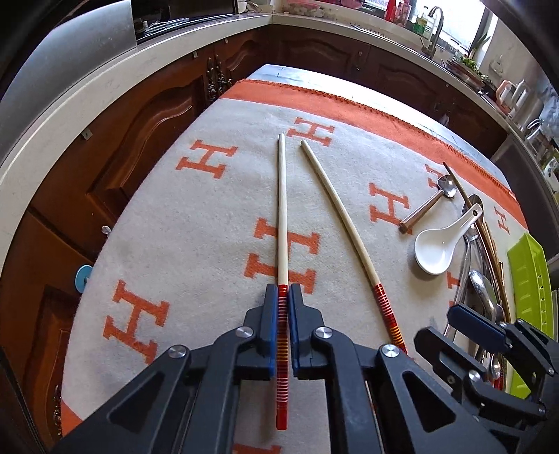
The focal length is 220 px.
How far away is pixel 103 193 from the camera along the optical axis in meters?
0.194

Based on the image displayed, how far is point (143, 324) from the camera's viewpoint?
0.363 feet

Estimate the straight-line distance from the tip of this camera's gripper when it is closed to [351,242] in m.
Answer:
0.068

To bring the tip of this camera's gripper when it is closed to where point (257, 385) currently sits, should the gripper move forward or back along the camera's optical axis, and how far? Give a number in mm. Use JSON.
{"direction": "back", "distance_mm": 26}

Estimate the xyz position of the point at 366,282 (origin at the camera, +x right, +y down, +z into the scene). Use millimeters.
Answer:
(62, 32, 141)

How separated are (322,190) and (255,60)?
63.9 centimetres

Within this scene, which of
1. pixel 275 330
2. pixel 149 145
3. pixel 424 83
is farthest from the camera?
pixel 424 83

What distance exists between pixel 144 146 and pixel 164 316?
251mm

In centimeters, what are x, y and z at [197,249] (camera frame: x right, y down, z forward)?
(-5.5, 0.9, 14.0)

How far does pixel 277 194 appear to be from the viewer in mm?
168

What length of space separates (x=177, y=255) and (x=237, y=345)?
87 mm

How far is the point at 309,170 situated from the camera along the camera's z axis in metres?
0.185

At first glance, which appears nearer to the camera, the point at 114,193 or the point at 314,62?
the point at 114,193

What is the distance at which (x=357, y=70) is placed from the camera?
55.5 centimetres

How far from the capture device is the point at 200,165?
0.175m

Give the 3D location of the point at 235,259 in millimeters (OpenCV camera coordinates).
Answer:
(-28, 15, 140)

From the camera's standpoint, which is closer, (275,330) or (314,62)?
(275,330)

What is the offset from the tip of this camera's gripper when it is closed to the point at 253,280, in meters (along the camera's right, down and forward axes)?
(-0.015, -0.007, 0.004)

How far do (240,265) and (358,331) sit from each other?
0.293 ft

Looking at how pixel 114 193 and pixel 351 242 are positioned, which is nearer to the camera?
pixel 351 242

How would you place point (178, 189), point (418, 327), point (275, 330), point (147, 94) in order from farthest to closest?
point (147, 94), point (178, 189), point (418, 327), point (275, 330)

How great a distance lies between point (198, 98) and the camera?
13.18 inches

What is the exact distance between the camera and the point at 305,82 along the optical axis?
29.9 cm

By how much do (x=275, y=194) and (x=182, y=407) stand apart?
0.499 feet

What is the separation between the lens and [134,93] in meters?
0.170

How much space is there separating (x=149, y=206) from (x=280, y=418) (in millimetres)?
177

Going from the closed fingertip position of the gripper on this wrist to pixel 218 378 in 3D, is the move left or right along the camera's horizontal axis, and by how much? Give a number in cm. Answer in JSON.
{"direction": "left", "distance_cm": 1.9}
